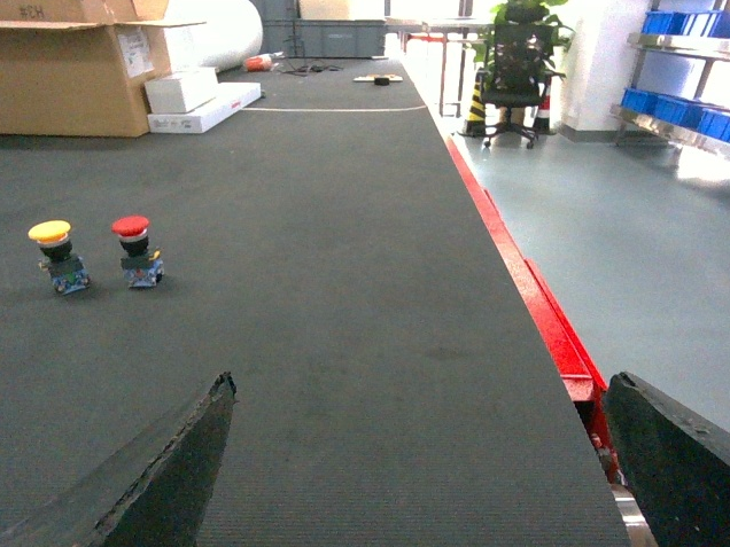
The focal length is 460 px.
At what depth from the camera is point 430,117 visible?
135.4 centimetres

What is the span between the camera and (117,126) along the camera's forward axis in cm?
114.0

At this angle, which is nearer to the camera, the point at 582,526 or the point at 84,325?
the point at 582,526

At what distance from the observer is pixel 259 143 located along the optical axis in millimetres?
1107

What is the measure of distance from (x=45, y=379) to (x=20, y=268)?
24.2cm

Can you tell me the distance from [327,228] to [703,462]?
638mm

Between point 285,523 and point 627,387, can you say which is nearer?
point 627,387

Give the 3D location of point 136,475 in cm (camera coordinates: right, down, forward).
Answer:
(-3.4, 3.0, 6.9)

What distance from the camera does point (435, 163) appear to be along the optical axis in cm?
96.9

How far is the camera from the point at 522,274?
1.894 feet

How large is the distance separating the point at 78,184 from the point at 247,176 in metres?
0.308

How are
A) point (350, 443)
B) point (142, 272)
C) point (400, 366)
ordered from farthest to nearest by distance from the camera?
point (142, 272) → point (400, 366) → point (350, 443)

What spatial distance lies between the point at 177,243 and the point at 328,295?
25.6cm

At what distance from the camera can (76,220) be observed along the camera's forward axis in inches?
28.21

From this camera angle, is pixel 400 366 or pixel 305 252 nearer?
pixel 400 366

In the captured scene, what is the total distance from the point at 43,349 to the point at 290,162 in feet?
2.084

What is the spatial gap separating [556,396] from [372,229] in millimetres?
378

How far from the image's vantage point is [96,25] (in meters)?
1.001

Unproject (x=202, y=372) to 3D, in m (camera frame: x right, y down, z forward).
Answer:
(-0.147, 0.089, 0.417)

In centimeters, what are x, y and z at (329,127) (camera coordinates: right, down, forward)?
(-9.4, -39.2, 124.8)

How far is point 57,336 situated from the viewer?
1.520ft

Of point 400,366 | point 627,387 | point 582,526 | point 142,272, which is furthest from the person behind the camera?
point 142,272

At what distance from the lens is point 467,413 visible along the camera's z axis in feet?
1.226
